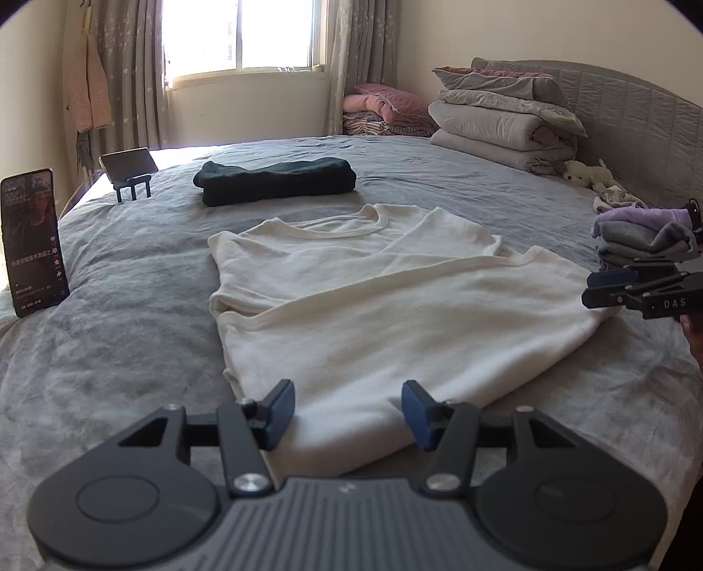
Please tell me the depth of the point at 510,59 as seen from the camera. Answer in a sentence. Seen from the camera, the point at 510,59 lies at a depth of 141.5cm.
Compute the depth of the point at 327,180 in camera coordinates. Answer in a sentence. The point at 327,180 appears at a camera distance of 53.3cm.
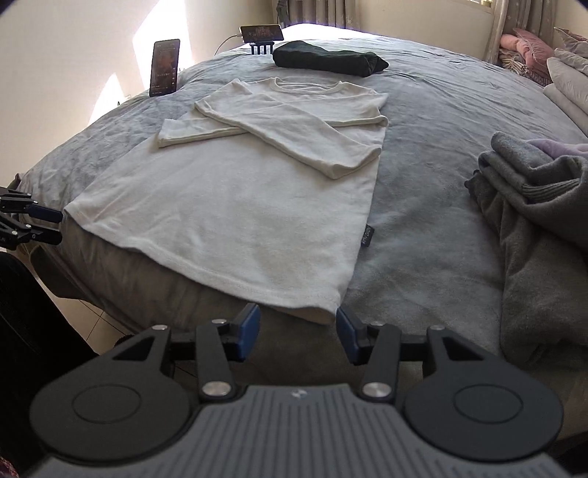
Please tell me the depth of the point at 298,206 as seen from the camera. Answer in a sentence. Seen from the camera, the point at 298,206 lies at a depth of 25.2cm.
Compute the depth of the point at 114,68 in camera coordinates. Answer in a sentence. The point at 114,68 appears at a camera distance of 91.4cm.
